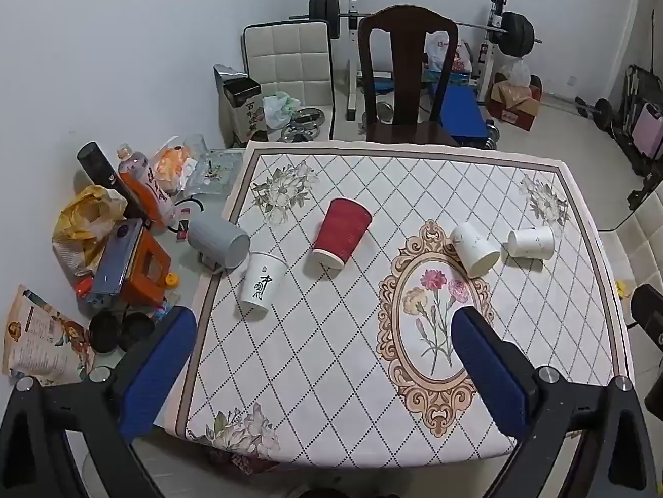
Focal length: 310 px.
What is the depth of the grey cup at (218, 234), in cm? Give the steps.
Physical size ~ 8.4 cm
Edge pixels: (205, 258), (227, 220)
Size in the image = sqrt((227 - 205)**2 + (258 - 220)**2) = 44 px
Distance from the camera = focal length * physical size / size in the image = 310 * 8.4 / 44 = 59.2 cm
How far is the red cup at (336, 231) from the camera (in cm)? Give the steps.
Physical size ~ 7.3 cm
Edge pixels: (322, 223), (357, 243)
Size in the image = sqrt((357 - 322)**2 + (243 - 223)**2) = 40 px
Distance from the camera = focal length * physical size / size in the image = 310 * 7.3 / 40 = 56.6 cm
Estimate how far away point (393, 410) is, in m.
0.410
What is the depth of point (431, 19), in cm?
102.1
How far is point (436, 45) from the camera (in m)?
1.810
